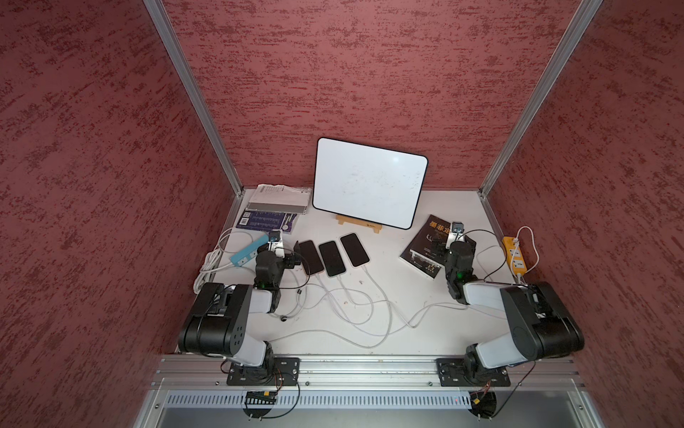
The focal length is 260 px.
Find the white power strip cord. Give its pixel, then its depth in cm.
(516, 240), 101.6 cm
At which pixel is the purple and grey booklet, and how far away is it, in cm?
(272, 207), 111.3 cm
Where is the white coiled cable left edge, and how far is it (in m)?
(208, 266), 0.980 m
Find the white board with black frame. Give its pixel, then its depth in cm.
(379, 186), 98.3 cm
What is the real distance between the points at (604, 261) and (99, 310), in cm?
124.5
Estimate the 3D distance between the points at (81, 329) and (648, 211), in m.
1.266
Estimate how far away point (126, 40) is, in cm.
65.1
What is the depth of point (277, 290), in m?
0.734
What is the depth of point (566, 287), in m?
0.802
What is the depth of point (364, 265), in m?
0.966
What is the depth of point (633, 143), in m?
0.621
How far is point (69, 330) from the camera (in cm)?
51.8
